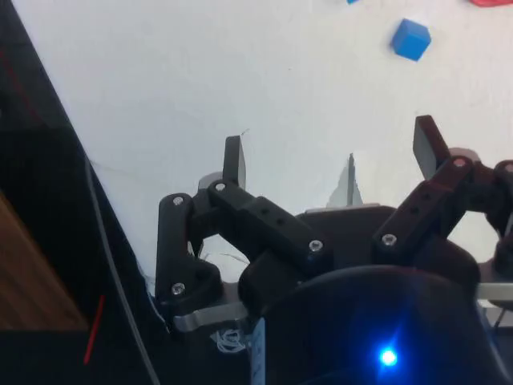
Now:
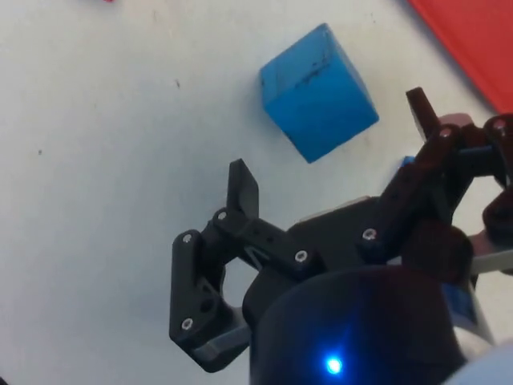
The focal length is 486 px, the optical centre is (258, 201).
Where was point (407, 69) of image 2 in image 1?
out of view
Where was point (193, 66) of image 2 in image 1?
out of view
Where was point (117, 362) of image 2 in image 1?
[170, 149]
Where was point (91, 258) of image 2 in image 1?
[177, 60]
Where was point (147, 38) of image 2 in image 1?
out of view
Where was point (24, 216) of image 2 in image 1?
[141, 18]
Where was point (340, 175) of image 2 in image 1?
[359, 24]
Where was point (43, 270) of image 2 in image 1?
[141, 64]
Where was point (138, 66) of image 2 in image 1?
out of view
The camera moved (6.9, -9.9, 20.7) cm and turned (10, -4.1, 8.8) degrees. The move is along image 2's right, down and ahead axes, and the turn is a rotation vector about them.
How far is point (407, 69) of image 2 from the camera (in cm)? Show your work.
Same point in image 1: out of view, so can't triangulate
Estimated depth ≈ 31.1 cm
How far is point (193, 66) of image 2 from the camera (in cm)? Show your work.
Same point in image 1: out of view, so can't triangulate
Estimated depth ≈ 30.7 cm
